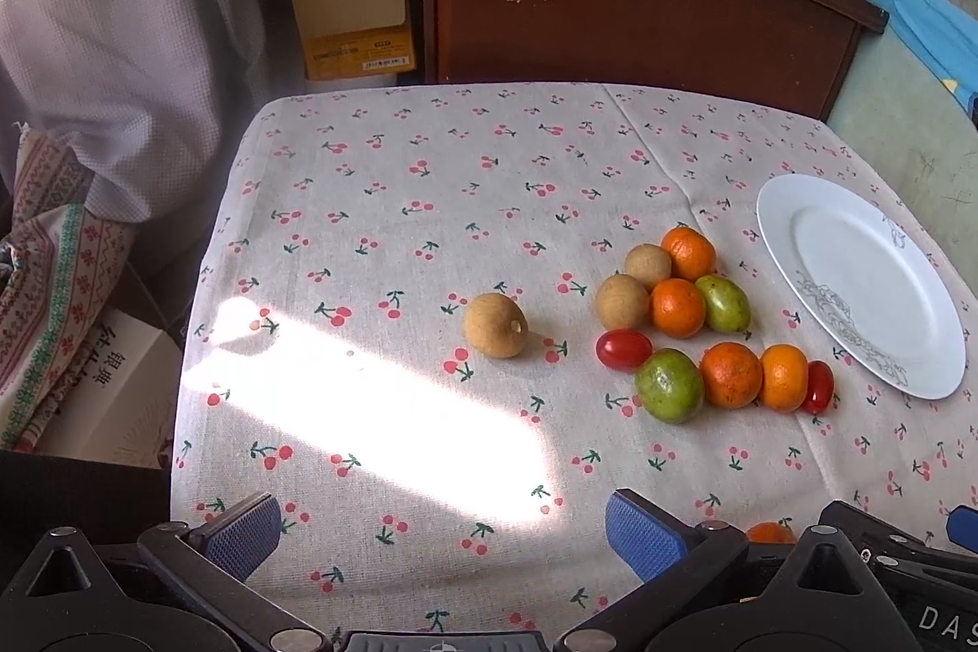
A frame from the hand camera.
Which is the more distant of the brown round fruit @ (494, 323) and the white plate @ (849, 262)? The white plate
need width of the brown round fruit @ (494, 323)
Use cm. ~2.8 centimetres
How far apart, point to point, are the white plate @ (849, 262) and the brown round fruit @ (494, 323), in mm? ~278 millimetres
